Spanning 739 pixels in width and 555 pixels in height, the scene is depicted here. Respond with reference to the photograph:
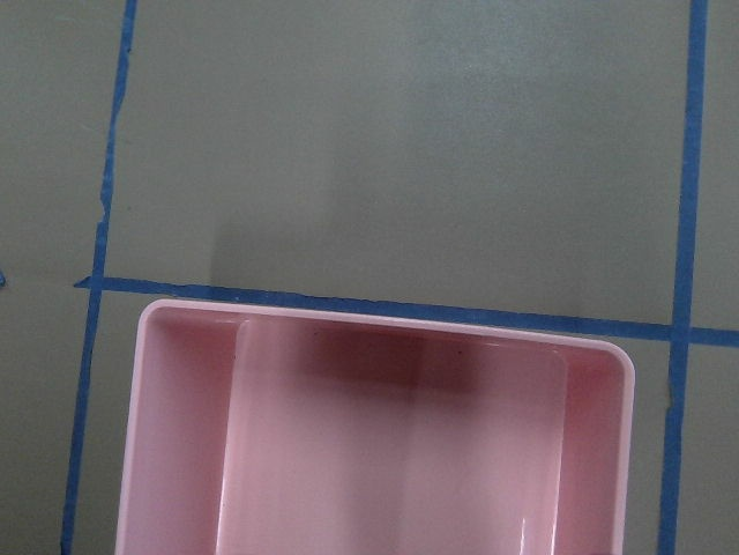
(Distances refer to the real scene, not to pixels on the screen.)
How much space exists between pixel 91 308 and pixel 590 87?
388 mm

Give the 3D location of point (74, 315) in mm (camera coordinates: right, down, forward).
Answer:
(-225, 30, 406)

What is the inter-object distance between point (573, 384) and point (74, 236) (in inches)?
14.75

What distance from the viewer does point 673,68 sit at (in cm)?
34.2

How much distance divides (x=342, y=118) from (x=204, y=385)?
204 mm

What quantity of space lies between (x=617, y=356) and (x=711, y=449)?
14.7 cm

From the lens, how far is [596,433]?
27.8 cm

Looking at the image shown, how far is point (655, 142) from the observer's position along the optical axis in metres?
0.341

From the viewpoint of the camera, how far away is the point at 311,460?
0.361m

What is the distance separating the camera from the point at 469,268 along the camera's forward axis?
356mm

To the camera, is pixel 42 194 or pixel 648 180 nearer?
pixel 648 180

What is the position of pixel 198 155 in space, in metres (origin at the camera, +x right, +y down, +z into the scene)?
(-0.128, -0.089, 0.396)

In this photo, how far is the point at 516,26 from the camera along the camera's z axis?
361mm

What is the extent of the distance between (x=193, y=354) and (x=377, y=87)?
0.717ft

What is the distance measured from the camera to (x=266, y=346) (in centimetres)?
37.2

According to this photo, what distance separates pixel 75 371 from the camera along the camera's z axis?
1.320 feet

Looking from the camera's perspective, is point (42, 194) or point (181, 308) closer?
point (181, 308)

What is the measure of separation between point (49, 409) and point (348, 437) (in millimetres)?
234

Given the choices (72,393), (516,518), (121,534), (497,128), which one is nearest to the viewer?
(121,534)

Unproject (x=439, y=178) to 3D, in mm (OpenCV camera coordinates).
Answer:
(47, -66, 364)

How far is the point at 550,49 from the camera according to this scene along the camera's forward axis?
356 mm

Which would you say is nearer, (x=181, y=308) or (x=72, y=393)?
(x=181, y=308)

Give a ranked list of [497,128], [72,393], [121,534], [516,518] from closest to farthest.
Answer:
[121,534], [516,518], [497,128], [72,393]
